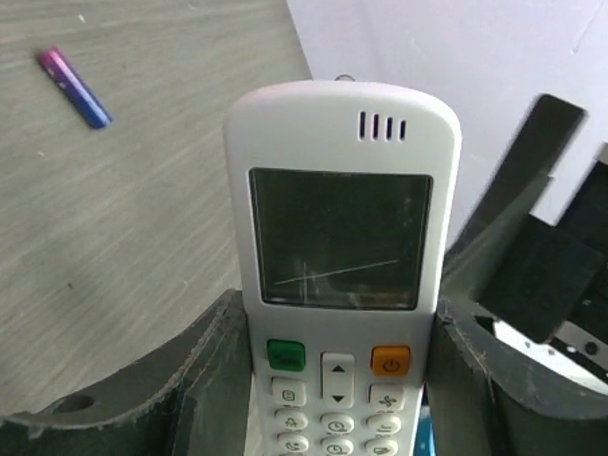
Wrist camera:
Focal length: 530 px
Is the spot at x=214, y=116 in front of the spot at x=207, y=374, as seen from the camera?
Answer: No
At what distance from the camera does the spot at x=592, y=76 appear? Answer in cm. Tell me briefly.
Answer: Its depth is about 59.8 cm.
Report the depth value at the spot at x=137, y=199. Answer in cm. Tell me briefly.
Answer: Looks like 30.2 cm.
